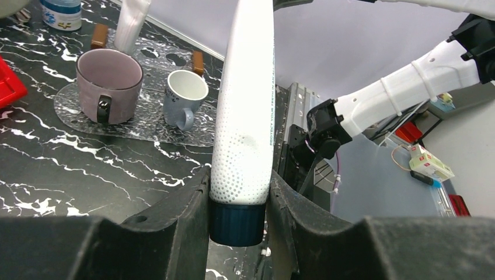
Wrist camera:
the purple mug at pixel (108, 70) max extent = 0.116m
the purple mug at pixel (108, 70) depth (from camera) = 0.399m
